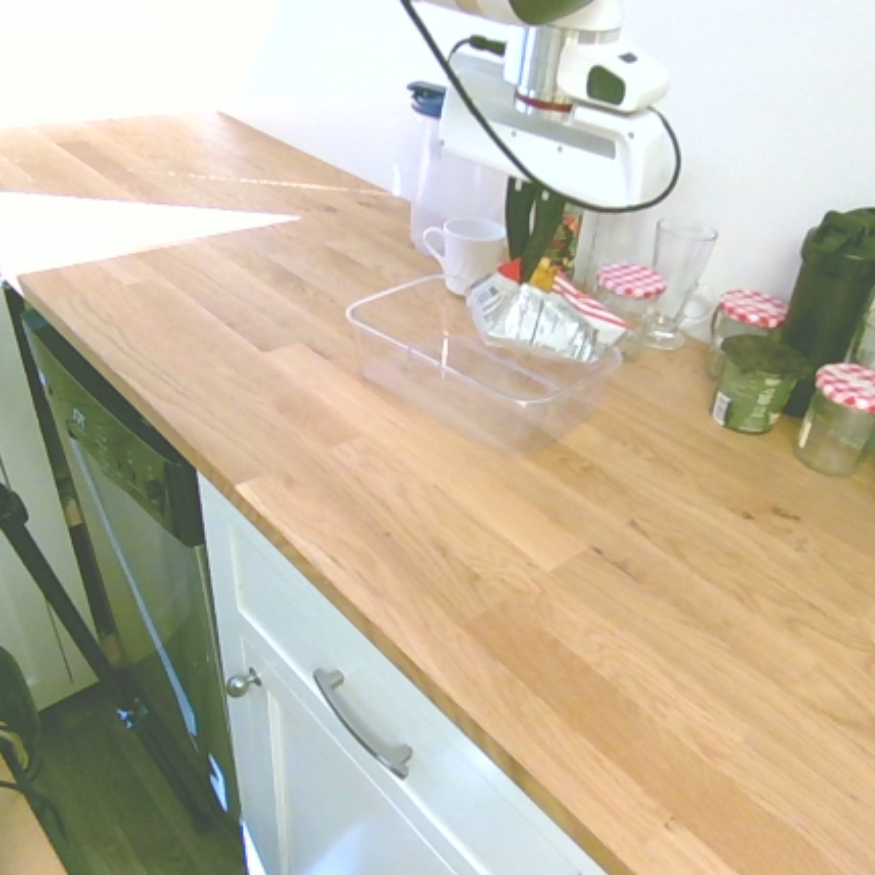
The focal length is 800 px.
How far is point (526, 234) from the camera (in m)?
0.719
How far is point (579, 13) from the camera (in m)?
0.569
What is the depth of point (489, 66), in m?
0.659
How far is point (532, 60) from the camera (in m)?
0.595
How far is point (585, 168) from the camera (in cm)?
64.0
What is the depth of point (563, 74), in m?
0.592
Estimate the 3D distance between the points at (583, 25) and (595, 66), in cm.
2.9
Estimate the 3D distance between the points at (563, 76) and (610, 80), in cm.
3.6
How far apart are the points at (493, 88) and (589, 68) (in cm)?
9.9
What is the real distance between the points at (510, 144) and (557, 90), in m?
0.075
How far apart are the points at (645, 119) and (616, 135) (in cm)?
2.3
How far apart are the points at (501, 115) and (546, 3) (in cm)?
15.9
